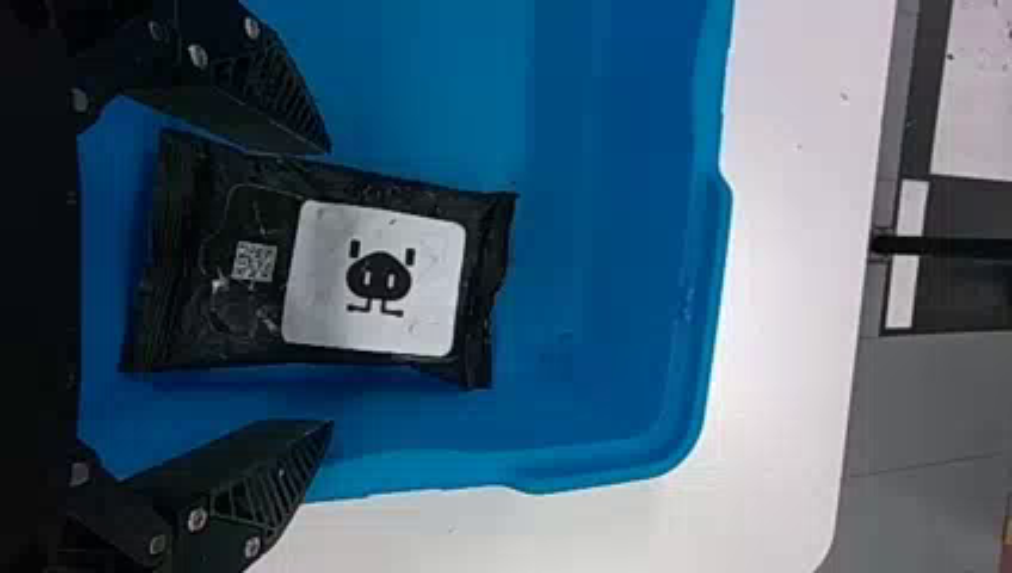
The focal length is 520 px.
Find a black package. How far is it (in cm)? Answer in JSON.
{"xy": [325, 263], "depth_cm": 20.1}
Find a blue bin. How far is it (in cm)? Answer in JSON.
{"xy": [542, 99], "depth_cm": 24.8}
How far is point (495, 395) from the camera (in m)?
0.23
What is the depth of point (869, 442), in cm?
148.0
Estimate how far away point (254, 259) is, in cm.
19.3
